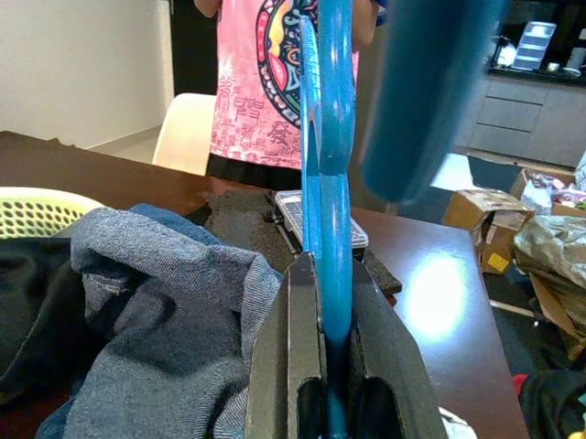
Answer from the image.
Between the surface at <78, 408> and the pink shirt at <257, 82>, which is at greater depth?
the pink shirt at <257, 82>

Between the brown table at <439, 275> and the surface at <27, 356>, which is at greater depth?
the brown table at <439, 275>

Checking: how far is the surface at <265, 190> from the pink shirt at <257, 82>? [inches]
9.0 in

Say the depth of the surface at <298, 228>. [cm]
48.7 cm

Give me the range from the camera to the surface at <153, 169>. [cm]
77.5 cm

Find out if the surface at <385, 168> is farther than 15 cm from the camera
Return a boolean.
false

